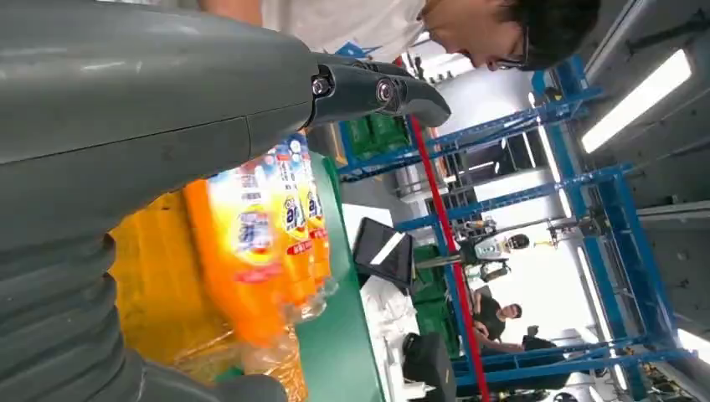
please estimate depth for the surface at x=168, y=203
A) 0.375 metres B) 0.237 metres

A

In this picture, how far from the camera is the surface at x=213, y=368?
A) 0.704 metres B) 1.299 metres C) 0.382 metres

C

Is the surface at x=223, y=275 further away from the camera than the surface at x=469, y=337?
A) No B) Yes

A

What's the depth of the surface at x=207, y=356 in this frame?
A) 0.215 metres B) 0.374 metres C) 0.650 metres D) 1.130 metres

B

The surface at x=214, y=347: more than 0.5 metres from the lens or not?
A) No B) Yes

A

